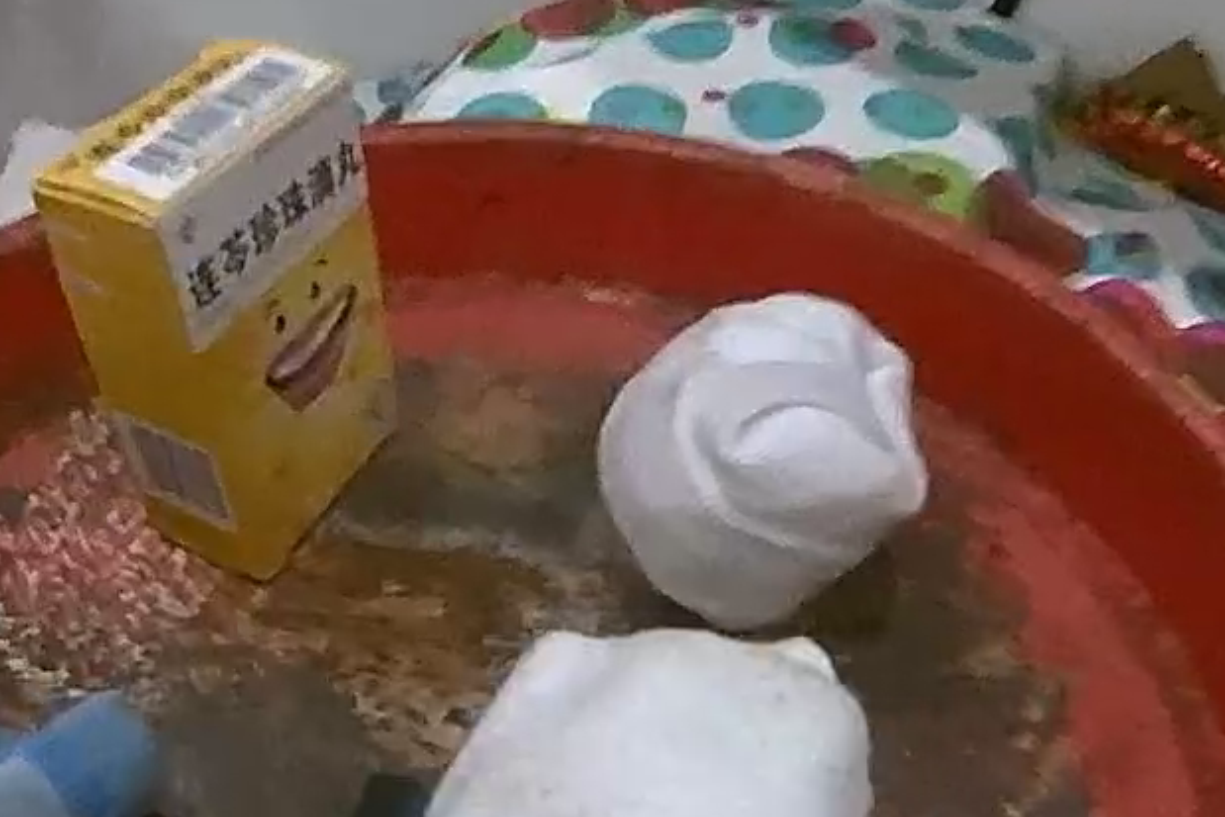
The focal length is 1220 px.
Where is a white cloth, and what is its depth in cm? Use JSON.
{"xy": [762, 461], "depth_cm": 18.6}
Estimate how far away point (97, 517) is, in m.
0.24
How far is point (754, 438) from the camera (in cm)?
18.7
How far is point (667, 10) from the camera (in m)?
0.34
